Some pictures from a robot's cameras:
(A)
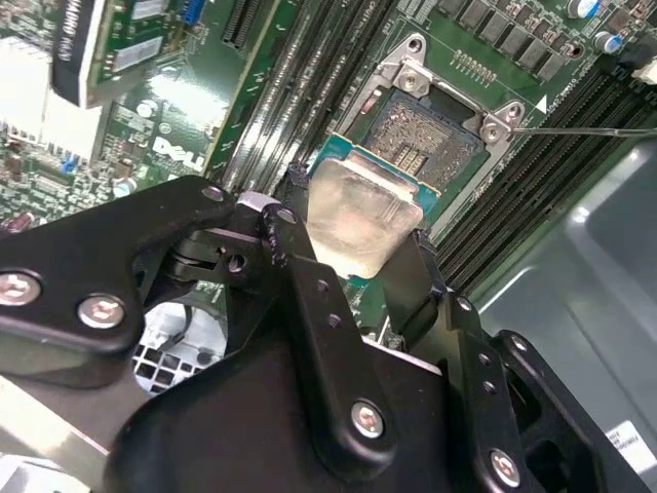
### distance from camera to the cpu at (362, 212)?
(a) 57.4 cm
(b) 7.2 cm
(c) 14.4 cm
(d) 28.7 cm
c

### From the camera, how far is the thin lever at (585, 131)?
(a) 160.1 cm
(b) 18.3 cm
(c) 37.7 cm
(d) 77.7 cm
b

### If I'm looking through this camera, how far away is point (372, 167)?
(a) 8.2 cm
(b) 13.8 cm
b

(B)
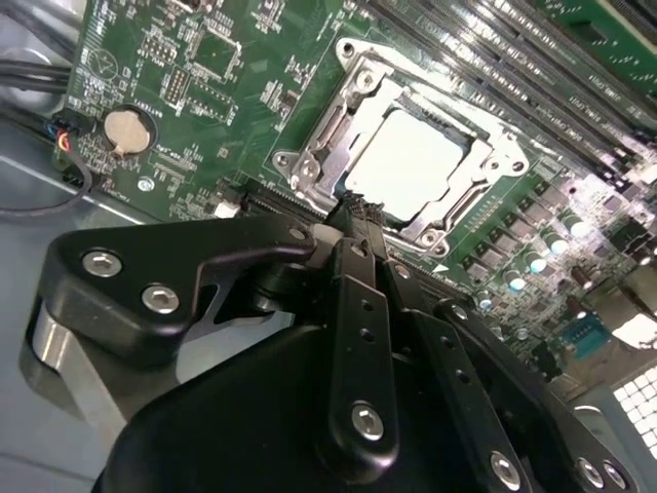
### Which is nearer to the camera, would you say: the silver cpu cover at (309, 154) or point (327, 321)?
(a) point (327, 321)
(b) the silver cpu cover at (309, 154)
a

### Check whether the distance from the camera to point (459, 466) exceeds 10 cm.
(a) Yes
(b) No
b

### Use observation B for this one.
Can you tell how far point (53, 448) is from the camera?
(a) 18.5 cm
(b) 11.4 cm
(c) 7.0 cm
b

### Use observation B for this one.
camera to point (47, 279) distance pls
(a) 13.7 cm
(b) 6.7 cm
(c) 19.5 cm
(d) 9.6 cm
b

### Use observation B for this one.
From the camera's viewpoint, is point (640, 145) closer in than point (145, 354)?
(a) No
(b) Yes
a

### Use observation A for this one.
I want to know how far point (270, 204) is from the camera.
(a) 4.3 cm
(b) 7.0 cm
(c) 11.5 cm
c

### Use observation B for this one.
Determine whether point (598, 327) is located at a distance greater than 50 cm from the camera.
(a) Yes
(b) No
b

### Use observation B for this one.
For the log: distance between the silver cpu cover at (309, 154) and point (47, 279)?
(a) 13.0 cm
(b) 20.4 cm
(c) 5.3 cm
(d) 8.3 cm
a

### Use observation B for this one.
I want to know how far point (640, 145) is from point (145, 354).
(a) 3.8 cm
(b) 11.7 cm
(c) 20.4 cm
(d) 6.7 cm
c

